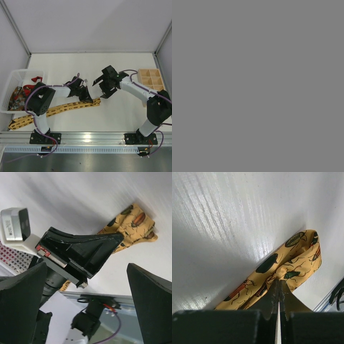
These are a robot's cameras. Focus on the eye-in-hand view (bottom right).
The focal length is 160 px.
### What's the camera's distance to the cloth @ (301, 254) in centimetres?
15.1

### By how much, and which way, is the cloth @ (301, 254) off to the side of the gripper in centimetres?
2.2 to the right

